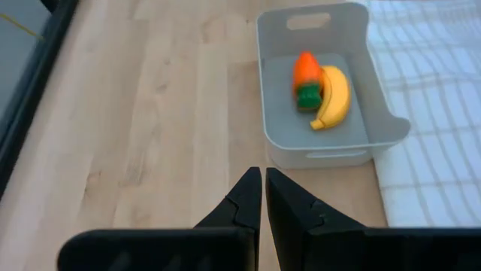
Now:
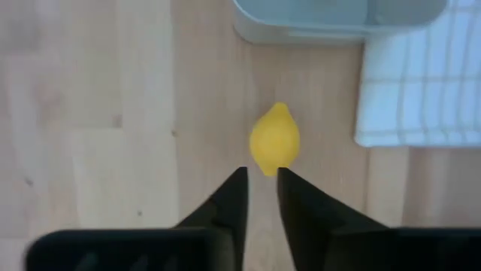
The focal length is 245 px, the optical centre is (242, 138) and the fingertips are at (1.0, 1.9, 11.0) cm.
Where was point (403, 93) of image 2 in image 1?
[421, 196]
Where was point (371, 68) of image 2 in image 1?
[384, 176]
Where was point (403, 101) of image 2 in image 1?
[425, 201]
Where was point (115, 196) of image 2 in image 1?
out of view
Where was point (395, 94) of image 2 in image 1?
[415, 196]
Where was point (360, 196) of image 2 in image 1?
out of view
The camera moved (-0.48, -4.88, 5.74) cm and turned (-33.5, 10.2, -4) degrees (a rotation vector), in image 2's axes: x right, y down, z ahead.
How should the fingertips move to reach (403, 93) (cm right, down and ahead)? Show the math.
Match in image 1: (421, 196)
Lens distortion: small
Without the rotation = (421, 196) rotated by (33.5, -10.2, 4) degrees = (365, 60)
Shift in x = 365 - 403 = -38 px
Pixels from centre = 365 - 242 = 123 px
Depth = (focal length × move right - pixels from centre × move ahead) / shift = (245 × (-0.48) - 123 × 5.74) / (-38) = (-117.6 - 706.02) / (-38) = -823.62 / (-38) = 21.7 cm
Right of the camera = (x - centre x) × depth / focal length = (403 - 242) × 21.7 / 245 = 14.3 cm
Down from the camera = (y - centre y) × depth / focal length = (93 - 138) × 21.7 / 245 = -4.0 cm
Offset = (right, down, depth) - fingertips = (14.3, -4.0, 21.7) - (1.0, 1.9, 11.0) = (13.3, -5.9, 10.7) cm
If I closed now, would that point be between the fingertips? no
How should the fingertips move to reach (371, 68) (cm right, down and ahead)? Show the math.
Match in image 1: (384, 176)
Lens distortion: small
Without the rotation = (384, 176) rotated by (33.5, -10.2, 4) degrees = (340, 37)
Shift in x = 340 - 371 = -31 px
Pixels from centre = 340 - 242 = 98 px
Depth = (focal length × move right - pixels from centre × move ahead) / shift = (245 × (-0.48) - 98 × 5.74) / (-31) = (-117.6 - 562.52) / (-31) = -680.12 / (-31) = 21.9 cm
Right of the camera = (x - centre x) × depth / focal length = (371 - 242) × 21.9 / 245 = 11.5 cm
Down from the camera = (y - centre y) × depth / focal length = (68 - 138) × 21.9 / 245 = -6.3 cm
Offset = (right, down, depth) - fingertips = (11.5, -6.3, 21.9) - (1.0, 1.9, 11.0) = (10.5, -8.2, 10.9) cm
If I closed now, would that point be between the fingertips? no
